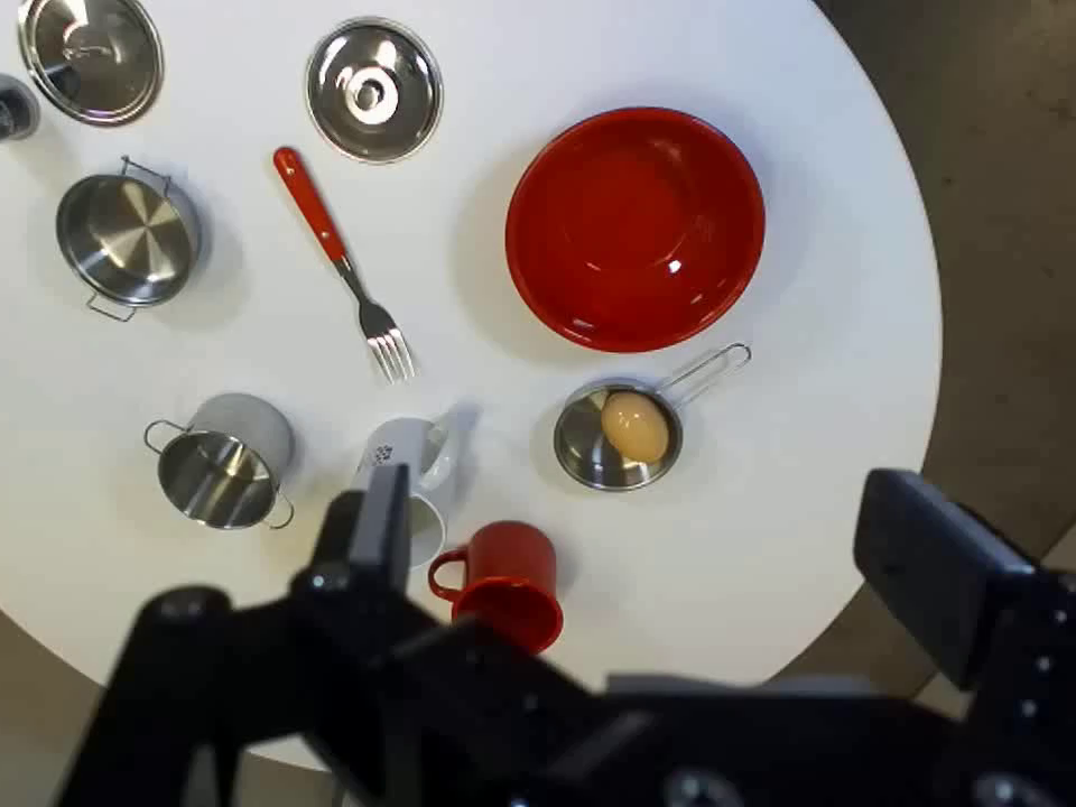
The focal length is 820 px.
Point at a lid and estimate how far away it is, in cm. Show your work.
Pixel: (89, 40)
Endpoints: (25, 62), (161, 62)
Span in the image = 161 - 25 = 136 px
Actual span ≈ 9.7 cm
Depth = focal length × actual span / span in the image = 820 × 9.7 / 136 = 58.5 cm
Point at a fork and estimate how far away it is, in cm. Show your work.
Pixel: (378, 326)
Endpoints: (285, 147), (405, 380)
Span in the image = √((405 - 285)² + (380 - 147)²) = 262 px
Actual span ≈ 19.4 cm
Depth = focal length × actual span / span in the image = 820 × 19.4 / 262 = 60.7 cm
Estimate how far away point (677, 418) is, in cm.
61.6
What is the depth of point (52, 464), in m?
0.74
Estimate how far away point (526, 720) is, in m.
0.08
